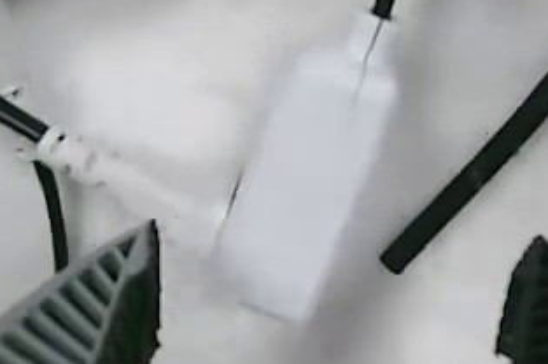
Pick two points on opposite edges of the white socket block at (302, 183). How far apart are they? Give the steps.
Physical span ≈ 5.7 cm
Edge pixels: (250, 307), (373, 17)
Span in pixels = √((373 − 250)² + (307 − 17)²) = 315 px
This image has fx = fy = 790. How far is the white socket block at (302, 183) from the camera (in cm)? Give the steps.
Distance = focal length × physical span / span in pixels = 790 × 5.7 / 315 = 14.3 cm
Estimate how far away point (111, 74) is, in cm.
14.5
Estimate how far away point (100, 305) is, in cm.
10.9
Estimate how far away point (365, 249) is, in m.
0.148
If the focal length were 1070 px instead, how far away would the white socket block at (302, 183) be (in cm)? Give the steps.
Distance = focal length × physical span / span in pixels = 1070 × 5.7 / 315 = 19.4 cm
